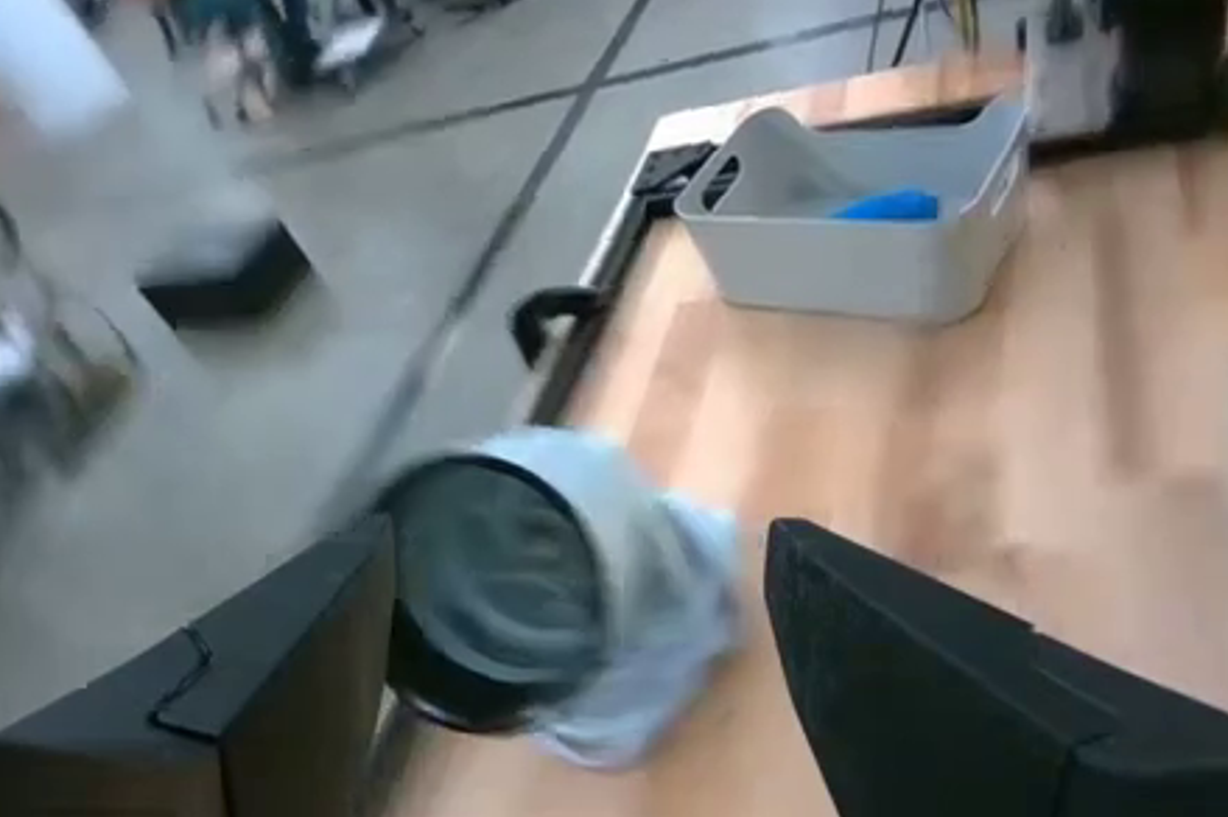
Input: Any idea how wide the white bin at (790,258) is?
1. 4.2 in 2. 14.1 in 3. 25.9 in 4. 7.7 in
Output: 4
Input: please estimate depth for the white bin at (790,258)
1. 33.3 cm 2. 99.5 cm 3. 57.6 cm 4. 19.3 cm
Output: 3
